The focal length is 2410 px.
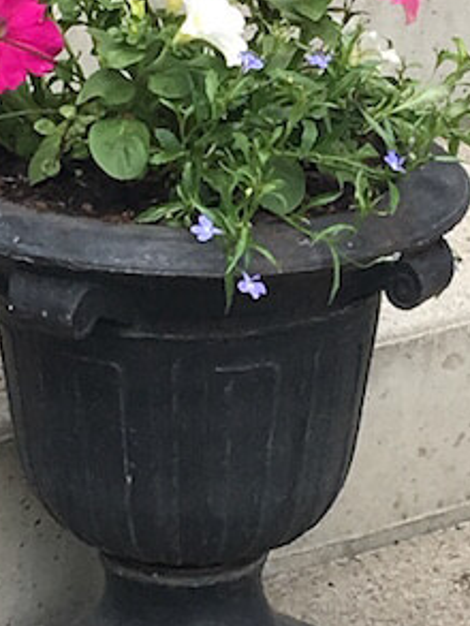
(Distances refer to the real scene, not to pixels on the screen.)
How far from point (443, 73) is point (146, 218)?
114cm

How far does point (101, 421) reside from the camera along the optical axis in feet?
6.92

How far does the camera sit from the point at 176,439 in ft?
6.87

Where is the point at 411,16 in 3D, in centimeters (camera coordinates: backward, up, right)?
(-214, 26, 16)

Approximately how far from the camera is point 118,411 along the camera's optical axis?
209 centimetres

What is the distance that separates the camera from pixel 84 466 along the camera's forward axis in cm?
214

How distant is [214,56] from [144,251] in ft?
0.57

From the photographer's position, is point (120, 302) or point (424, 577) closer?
point (120, 302)

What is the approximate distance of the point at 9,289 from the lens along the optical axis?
202 centimetres

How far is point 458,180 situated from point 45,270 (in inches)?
15.7

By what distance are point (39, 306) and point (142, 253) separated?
108 mm

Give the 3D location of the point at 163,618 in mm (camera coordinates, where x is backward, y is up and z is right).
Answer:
(-2265, -287, -67)

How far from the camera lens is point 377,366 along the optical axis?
2570 mm

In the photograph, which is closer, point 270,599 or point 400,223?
point 400,223

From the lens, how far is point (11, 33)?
2006 mm

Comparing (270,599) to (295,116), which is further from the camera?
(270,599)

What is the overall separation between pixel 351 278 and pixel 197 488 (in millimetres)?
232

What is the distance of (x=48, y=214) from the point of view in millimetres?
2004

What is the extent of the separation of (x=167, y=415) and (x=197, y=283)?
150 millimetres

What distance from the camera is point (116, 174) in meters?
1.99

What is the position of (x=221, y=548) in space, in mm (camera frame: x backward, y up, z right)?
(-2169, -211, -12)
